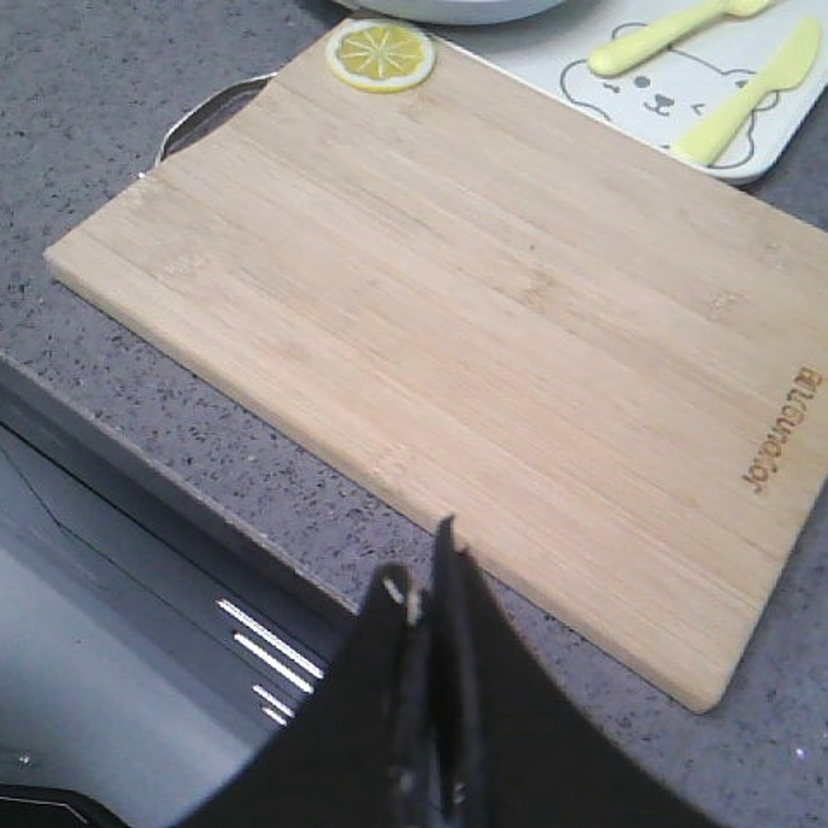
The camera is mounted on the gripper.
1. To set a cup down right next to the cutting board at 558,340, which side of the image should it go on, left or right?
right
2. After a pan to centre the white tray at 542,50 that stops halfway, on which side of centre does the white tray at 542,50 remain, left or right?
right
